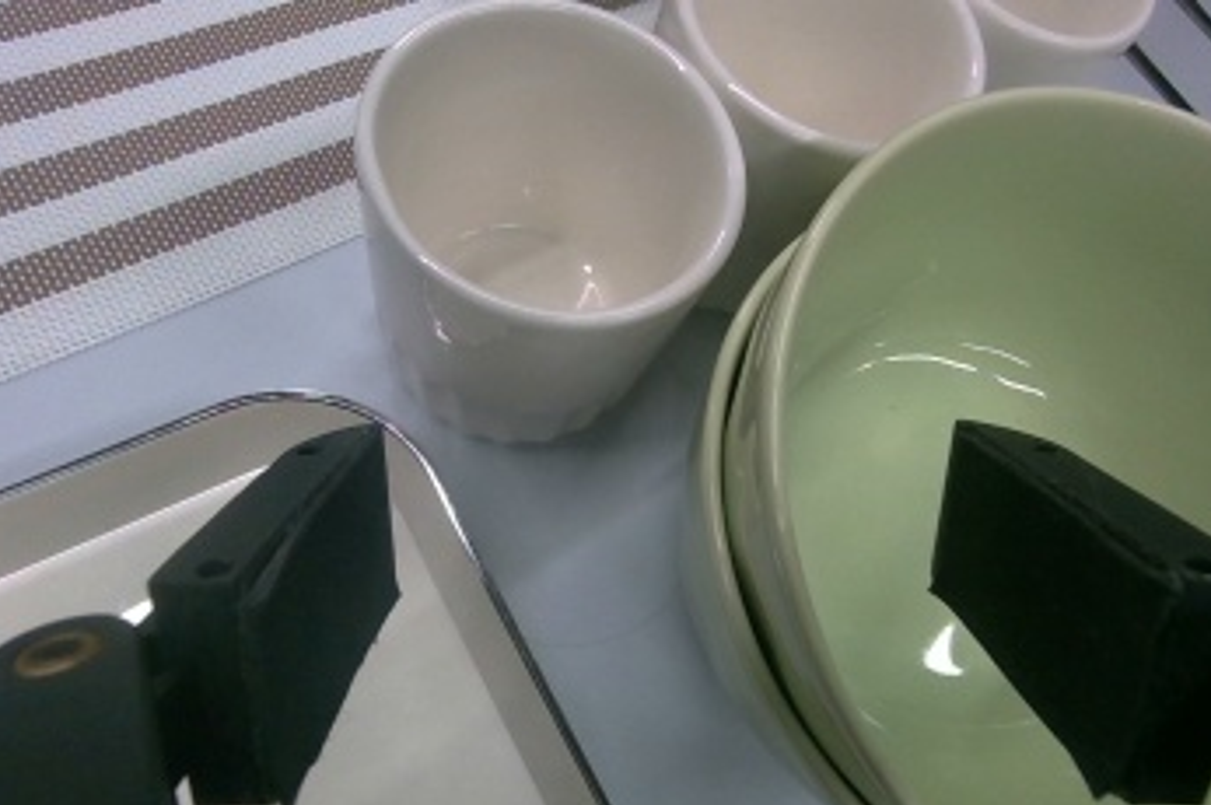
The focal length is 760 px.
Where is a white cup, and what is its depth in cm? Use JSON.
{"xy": [547, 148], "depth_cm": 15.7}
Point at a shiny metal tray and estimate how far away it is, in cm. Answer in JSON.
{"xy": [449, 761], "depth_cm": 14.4}
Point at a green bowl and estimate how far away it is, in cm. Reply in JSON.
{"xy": [1062, 271], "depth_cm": 14.3}
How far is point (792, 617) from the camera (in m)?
0.09
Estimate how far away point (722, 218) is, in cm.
12.5
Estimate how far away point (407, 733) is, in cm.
14.4
